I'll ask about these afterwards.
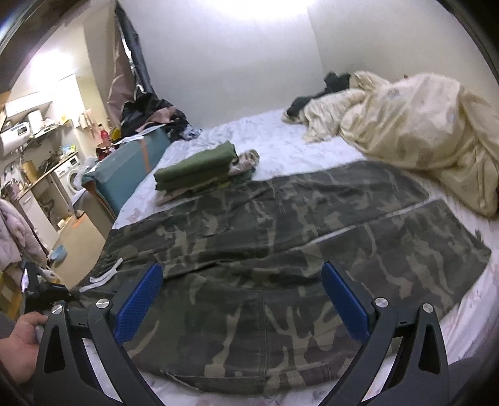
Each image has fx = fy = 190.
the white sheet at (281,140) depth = 84.9cm.
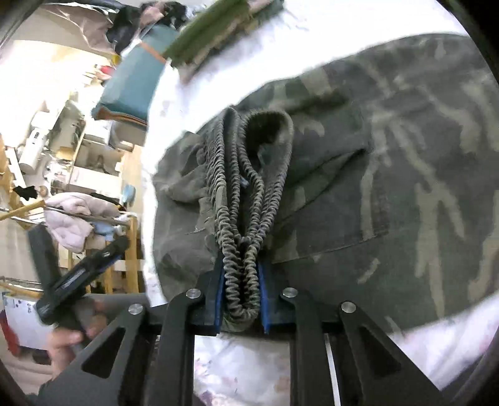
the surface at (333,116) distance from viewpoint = 15.2cm.
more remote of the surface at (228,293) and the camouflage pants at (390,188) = The camouflage pants at (390,188).
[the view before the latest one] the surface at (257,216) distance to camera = 45.5cm.
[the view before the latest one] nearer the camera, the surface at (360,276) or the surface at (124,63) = The surface at (360,276).
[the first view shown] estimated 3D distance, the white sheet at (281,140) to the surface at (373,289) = 76.2cm.
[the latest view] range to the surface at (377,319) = 10.8cm.
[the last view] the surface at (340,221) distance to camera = 14.3cm.
